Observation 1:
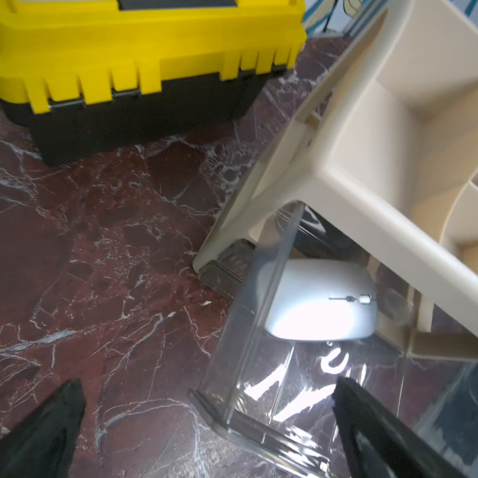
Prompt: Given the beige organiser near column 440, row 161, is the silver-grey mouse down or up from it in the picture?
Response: down

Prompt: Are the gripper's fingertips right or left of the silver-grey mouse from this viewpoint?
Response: left

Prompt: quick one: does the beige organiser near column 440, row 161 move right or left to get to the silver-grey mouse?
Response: left

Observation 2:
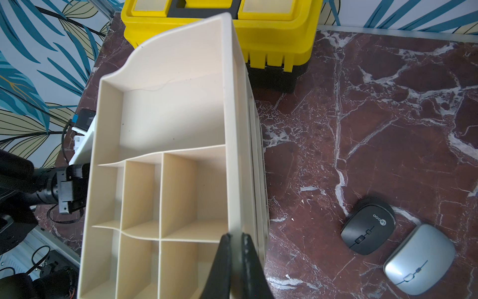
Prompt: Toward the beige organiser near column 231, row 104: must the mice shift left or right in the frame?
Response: left

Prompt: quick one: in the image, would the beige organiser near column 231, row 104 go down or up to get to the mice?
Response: down

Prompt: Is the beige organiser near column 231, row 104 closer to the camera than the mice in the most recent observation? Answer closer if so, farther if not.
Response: closer

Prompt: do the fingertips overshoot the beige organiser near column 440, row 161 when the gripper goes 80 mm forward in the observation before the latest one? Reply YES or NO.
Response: NO

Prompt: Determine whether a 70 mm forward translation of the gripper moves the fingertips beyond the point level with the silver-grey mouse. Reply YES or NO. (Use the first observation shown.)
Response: NO

